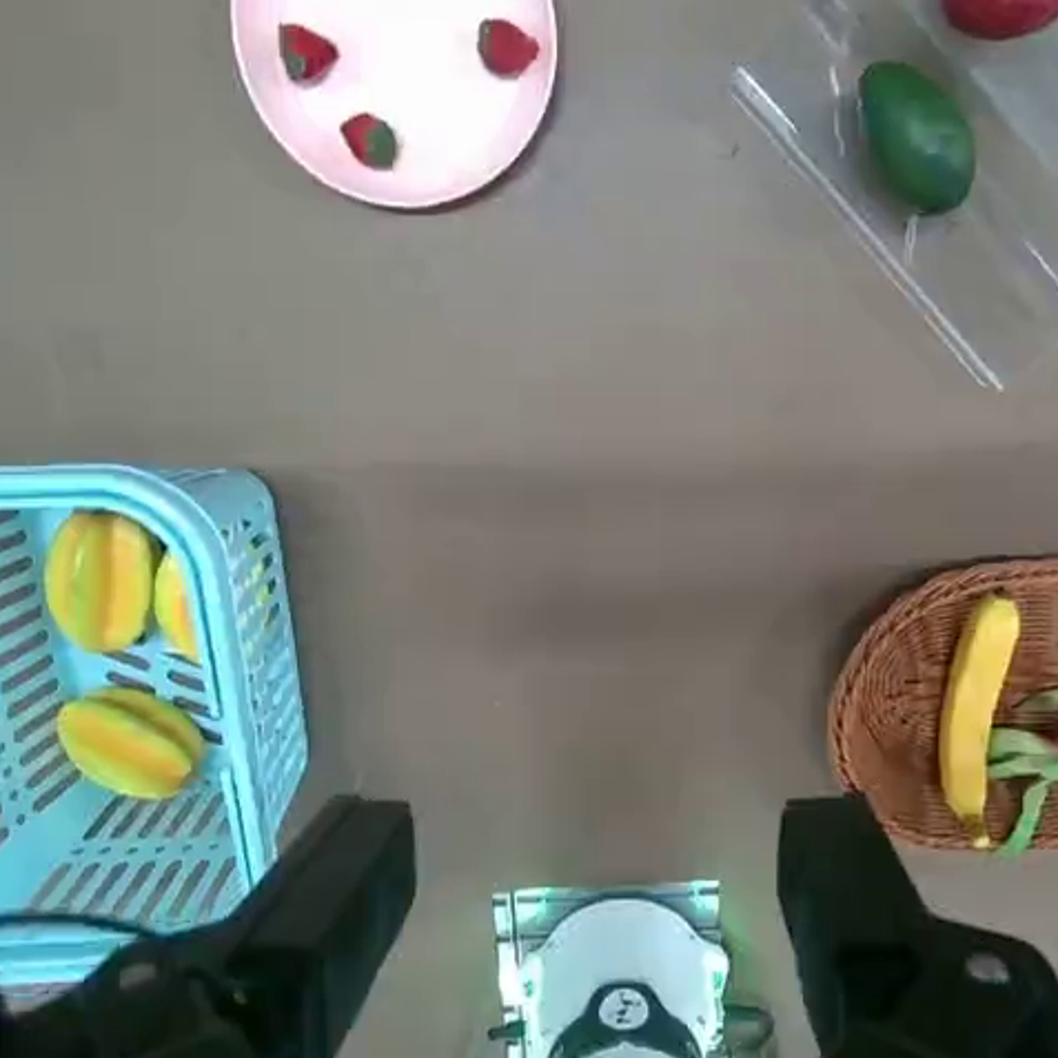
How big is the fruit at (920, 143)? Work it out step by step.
Real span ≈ 9.5 cm
Endpoints: (880, 62), (952, 207)
Span in the image = √((952 − 880)² + (207 − 62)²) = 162 px
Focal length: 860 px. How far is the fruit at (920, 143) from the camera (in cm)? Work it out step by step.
Depth = focal length × real span ÷ span in the image = 860 × 9.5 ÷ 162 = 50.4 cm
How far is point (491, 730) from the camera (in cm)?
69.5
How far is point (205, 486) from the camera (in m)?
0.54
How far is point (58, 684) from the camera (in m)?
0.64
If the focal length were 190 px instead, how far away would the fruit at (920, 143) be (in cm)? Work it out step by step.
Depth = focal length × real span ÷ span in the image = 190 × 9.5 ÷ 162 = 11.1 cm
